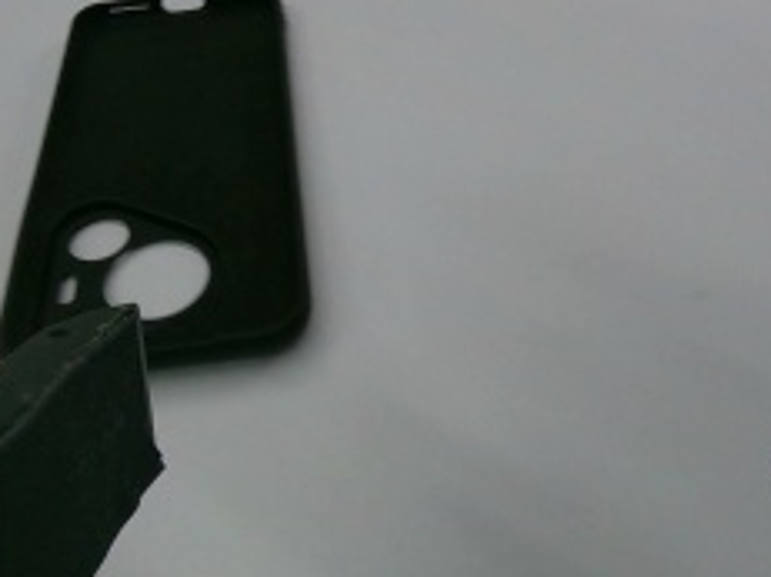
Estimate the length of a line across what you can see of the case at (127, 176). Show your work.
True size ≈ 8.5 cm
Edge pixels: (35, 176), (298, 176)
Size in the image = 298 − 35 = 263 px
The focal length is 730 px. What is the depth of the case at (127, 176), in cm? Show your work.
Depth = focal length × true size / size in the image = 730 × 8.5 / 263 = 23.6 cm
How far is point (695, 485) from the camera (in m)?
0.163
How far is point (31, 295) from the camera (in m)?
0.200
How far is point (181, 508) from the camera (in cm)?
16.5
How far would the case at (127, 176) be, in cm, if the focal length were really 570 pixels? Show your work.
Depth = focal length × true size / size in the image = 570 × 8.5 / 263 = 18.4 cm
